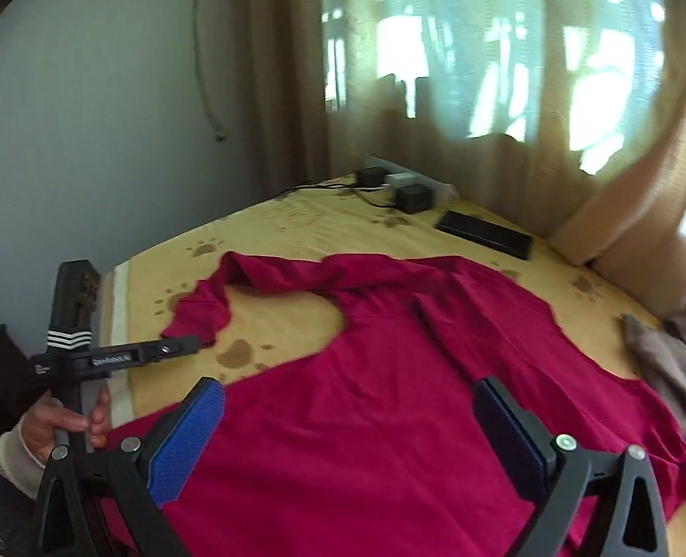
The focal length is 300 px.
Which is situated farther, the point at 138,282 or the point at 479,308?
the point at 138,282

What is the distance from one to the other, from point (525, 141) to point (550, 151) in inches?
2.42

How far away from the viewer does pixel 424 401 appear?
229mm

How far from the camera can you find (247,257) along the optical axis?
357 mm

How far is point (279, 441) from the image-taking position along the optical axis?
0.206 metres

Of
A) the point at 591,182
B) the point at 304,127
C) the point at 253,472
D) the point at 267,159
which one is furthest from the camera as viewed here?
the point at 267,159

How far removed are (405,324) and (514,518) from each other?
8.58 inches

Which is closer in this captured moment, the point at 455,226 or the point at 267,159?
the point at 455,226

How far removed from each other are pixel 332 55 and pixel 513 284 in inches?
25.15

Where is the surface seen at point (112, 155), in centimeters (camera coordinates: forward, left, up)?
(76.4, 82.5, 45.2)

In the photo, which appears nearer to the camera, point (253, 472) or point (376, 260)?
point (253, 472)

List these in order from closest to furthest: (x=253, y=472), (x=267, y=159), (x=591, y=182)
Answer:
1. (x=253, y=472)
2. (x=591, y=182)
3. (x=267, y=159)

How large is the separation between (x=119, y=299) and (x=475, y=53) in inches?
28.01

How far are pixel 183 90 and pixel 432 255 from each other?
103.2 centimetres

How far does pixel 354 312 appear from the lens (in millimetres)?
319

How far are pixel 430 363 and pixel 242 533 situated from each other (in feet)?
0.714

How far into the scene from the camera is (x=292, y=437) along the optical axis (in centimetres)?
20.8

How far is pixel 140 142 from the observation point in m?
0.811

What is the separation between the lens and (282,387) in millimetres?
247

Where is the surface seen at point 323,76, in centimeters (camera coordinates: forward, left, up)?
(65.5, 5.3, 53.2)

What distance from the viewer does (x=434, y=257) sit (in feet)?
1.247

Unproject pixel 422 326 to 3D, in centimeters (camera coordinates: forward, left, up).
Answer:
(29.7, -8.2, -4.9)

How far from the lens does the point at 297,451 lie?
7.85 inches
